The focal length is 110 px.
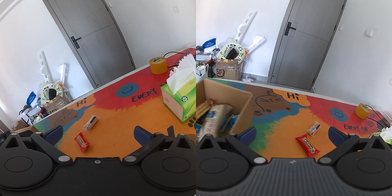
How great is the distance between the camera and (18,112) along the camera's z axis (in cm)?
207.8

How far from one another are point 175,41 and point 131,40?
37.50 inches

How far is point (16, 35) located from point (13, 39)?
0.089 meters

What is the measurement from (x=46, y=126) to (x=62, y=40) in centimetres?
154.6

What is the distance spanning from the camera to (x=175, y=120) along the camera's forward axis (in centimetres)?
22.3

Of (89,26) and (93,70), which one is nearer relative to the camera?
(89,26)

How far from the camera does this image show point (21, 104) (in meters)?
2.003

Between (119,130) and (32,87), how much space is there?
2061 millimetres

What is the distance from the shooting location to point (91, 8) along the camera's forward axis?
4.505ft

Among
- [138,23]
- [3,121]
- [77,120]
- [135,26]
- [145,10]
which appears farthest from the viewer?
[3,121]

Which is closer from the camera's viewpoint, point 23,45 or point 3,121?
point 23,45

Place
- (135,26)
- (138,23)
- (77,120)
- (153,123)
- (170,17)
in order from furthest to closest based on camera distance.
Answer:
1. (135,26)
2. (138,23)
3. (170,17)
4. (77,120)
5. (153,123)

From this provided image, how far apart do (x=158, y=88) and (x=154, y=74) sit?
105 millimetres

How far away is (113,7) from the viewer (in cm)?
122.8

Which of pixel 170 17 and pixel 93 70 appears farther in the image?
pixel 93 70

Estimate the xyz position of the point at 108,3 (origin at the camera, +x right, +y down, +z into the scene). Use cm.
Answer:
(16.9, -143.6, 124.7)

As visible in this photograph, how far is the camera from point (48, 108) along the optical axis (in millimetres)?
1750

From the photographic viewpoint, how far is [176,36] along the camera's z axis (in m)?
0.572

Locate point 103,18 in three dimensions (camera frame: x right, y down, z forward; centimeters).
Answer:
(8.4, -128.0, 147.9)

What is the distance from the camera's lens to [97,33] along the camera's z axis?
5.223 ft

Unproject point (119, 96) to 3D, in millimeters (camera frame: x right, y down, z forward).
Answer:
(82, -7, 418)

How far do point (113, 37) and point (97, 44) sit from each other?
1.003ft

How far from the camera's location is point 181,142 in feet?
0.223
